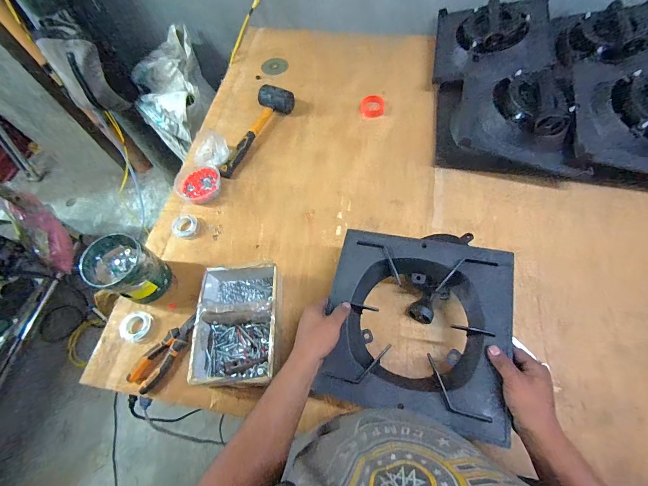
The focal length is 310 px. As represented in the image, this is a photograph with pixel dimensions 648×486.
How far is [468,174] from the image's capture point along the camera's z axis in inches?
30.93

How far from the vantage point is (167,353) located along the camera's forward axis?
61.2cm

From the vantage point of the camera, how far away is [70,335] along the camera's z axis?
1.421m

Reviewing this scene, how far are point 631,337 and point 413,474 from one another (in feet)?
2.080

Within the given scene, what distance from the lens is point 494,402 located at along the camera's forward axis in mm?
444

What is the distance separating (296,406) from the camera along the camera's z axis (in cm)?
42.4

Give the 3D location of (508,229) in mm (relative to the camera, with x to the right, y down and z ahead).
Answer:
(426, -31, 705)

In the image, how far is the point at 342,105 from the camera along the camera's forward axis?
921 mm

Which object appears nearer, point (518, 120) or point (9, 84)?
point (518, 120)

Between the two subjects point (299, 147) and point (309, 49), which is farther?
point (309, 49)

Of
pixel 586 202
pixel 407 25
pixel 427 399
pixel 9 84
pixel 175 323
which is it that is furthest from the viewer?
pixel 9 84

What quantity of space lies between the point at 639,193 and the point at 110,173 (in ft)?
7.965

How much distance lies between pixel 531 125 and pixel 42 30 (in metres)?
1.452

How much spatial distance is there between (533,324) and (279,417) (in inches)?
20.71

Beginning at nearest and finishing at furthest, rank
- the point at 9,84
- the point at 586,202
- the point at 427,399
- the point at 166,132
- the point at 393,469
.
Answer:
the point at 393,469 < the point at 427,399 < the point at 586,202 < the point at 166,132 < the point at 9,84

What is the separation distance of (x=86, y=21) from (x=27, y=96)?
29.53 inches

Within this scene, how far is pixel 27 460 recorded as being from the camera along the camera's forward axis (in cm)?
117.2

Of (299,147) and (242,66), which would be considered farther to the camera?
(242,66)

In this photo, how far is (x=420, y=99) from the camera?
91.8 centimetres

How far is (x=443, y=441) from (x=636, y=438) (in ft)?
1.600

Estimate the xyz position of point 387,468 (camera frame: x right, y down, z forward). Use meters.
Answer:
(0.056, 0.201, 0.271)

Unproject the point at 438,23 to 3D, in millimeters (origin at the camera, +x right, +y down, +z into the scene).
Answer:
(372, -711, 989)

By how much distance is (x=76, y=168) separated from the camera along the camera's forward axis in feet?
6.178
